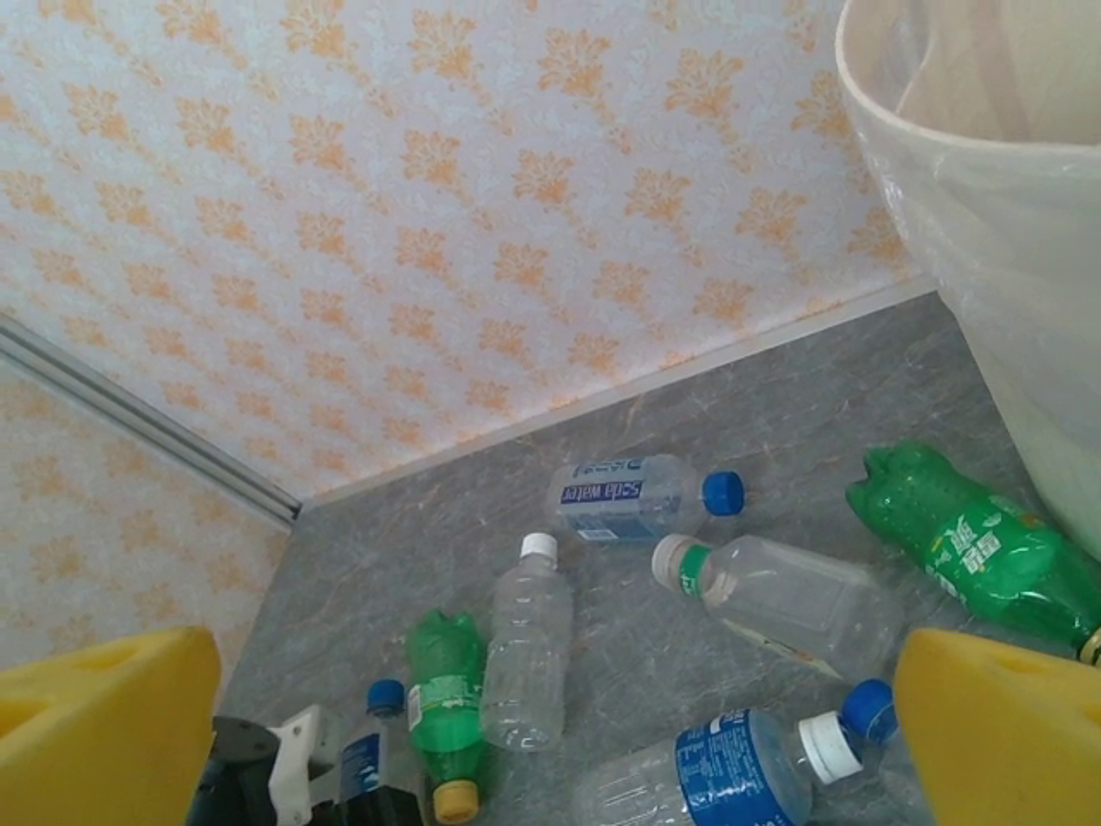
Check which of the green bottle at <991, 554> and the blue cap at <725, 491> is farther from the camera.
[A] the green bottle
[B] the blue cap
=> [B] the blue cap
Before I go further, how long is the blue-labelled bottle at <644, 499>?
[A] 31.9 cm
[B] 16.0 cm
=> [B] 16.0 cm
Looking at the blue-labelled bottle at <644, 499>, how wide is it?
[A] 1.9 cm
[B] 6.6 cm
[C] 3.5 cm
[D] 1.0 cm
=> [B] 6.6 cm
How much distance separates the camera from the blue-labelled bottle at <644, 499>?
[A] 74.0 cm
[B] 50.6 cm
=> [B] 50.6 cm
